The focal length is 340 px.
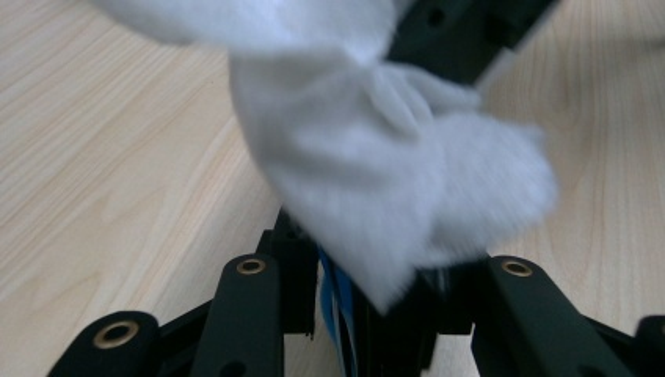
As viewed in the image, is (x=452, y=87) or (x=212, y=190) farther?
(x=212, y=190)

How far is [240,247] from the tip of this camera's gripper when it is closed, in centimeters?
5.2

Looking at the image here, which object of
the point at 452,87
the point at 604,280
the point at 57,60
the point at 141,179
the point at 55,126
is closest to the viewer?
the point at 452,87

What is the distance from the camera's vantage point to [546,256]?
0.128 m

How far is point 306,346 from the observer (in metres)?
0.112

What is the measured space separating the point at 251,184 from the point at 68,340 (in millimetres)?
84

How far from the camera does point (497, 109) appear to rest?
6.85 inches

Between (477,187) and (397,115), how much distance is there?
1.8 cm

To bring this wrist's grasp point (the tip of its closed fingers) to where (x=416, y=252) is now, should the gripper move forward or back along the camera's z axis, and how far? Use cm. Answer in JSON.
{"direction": "back", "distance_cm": 5.6}

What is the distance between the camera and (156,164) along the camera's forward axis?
0.523ft

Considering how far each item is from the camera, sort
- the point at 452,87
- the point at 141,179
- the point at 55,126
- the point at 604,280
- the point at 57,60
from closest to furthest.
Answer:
the point at 452,87
the point at 604,280
the point at 141,179
the point at 55,126
the point at 57,60

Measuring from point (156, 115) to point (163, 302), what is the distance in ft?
0.337

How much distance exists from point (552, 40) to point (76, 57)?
0.973ft

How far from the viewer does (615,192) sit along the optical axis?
14.3 centimetres

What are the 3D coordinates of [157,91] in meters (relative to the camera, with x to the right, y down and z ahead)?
(-0.098, -0.054, 0.190)

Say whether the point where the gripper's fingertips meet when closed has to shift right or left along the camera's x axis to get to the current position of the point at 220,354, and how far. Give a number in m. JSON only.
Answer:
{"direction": "left", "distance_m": 0.025}

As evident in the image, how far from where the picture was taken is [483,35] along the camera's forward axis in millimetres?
62

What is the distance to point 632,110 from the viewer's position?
0.171 metres

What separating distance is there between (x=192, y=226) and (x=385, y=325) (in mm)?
101

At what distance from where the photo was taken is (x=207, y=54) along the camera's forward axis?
209 millimetres

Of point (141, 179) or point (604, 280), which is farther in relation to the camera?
point (141, 179)

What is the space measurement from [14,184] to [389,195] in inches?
7.22

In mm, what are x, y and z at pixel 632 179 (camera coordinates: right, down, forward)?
(130, -4, 147)

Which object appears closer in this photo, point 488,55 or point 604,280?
point 488,55

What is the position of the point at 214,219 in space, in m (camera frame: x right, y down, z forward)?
(-0.049, 0.013, 0.141)

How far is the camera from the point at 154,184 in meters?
0.153

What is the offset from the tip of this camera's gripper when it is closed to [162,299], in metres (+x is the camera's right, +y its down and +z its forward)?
(-0.071, 0.033, 0.009)
